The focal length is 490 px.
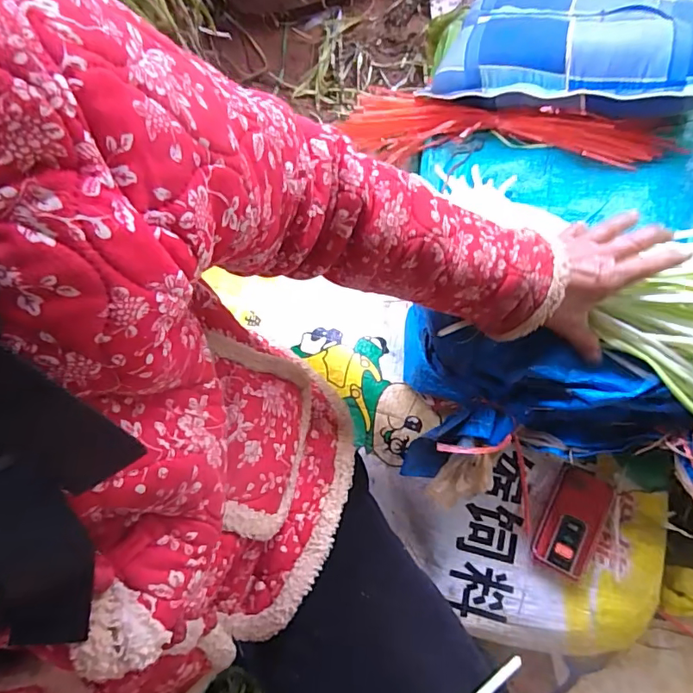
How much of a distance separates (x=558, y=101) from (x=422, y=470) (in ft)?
1.52

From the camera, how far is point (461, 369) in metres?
0.48

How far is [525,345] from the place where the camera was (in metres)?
0.45

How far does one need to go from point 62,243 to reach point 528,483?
526 mm

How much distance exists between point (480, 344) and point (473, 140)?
0.30 metres

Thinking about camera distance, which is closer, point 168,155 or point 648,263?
point 168,155

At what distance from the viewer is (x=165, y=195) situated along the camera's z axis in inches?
7.30

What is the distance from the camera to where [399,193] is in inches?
14.25

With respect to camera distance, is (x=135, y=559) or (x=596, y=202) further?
(x=596, y=202)

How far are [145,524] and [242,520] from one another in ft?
0.38

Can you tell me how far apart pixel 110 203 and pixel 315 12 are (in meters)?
0.98

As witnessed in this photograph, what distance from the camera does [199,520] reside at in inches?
10.61

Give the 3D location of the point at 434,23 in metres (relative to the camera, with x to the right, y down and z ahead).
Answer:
(0.163, -0.594, 0.885)

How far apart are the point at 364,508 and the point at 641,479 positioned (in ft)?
1.02

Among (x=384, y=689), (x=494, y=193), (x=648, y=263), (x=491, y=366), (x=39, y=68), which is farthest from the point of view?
(x=494, y=193)

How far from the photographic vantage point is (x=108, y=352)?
0.604ft

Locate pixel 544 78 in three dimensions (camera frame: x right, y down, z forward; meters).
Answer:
(0.235, -0.318, 0.570)

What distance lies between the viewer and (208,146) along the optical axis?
0.20 m

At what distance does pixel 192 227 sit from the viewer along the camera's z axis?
19.6cm

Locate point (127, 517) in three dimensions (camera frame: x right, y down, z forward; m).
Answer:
(-0.113, 0.088, 0.256)

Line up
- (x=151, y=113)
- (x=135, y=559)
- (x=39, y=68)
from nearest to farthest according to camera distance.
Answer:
(x=39, y=68), (x=151, y=113), (x=135, y=559)

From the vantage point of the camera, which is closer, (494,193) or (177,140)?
(177,140)

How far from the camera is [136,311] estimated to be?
181mm
